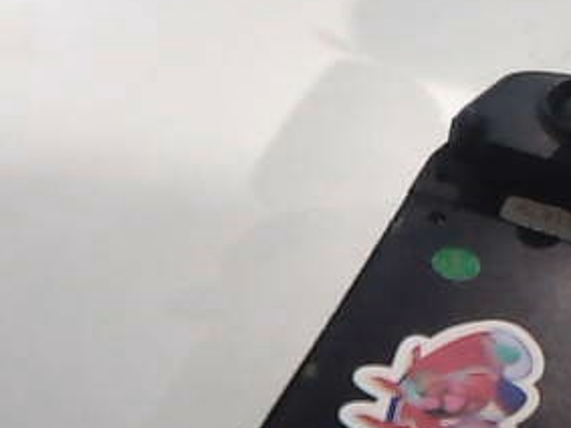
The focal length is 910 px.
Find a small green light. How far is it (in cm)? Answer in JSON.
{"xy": [452, 263], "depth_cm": 19.6}
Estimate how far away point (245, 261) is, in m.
0.221
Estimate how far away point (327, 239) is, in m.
0.233
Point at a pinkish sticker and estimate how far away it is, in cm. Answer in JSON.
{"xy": [457, 390], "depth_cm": 17.1}
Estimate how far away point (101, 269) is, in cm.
20.7
